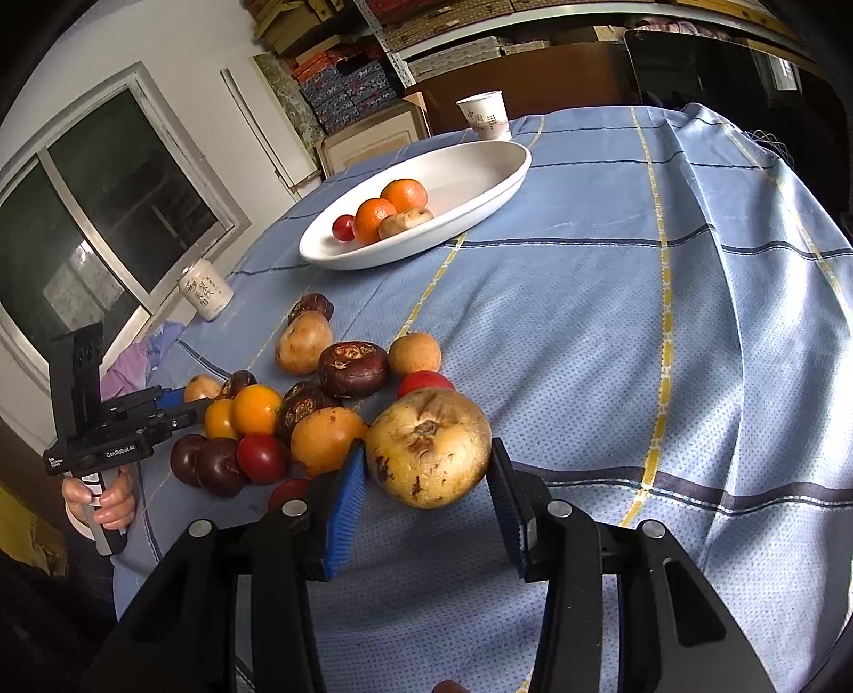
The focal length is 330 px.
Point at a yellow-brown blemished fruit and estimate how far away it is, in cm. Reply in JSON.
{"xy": [427, 443], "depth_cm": 10.6}
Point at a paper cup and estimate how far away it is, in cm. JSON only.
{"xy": [484, 111], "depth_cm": 37.5}
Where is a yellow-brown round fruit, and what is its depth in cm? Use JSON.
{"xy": [321, 438], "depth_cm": 13.8}
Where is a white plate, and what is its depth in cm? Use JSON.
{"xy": [472, 179], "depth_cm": 32.8}
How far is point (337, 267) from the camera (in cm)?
26.3
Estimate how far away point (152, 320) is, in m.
0.995
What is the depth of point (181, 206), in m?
1.056
